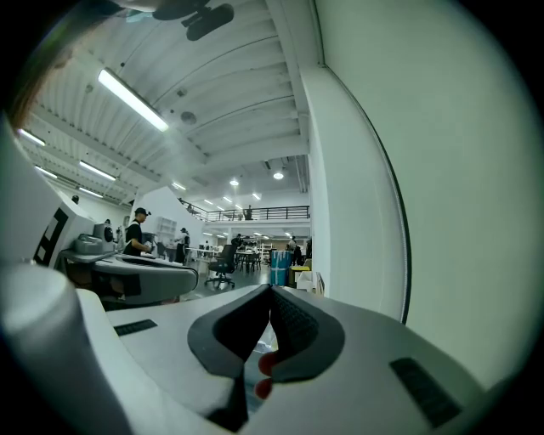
camera distance: the surface at (369, 306) less than the surface at (274, 271)? Answer: yes
camera distance: the surface at (236, 148) less than the surface at (268, 241)? Answer: yes
How far is the surface at (286, 263) located from the surface at (236, 148)? Report lengths in m. Roughly is fine. Answer: 2.7 m
How far back from the lens is the surface at (286, 263)? Report lengths in m. Roughly is fine. Answer: 2.9 m
Estimate how far from the lens the surface at (156, 173) is. Report lengths in m. Roughly is fine. Answer: 2.5 m
How far away from the viewer does the surface at (274, 270) sit? Report lengths in m. Roughly is fine. Answer: 2.9 m
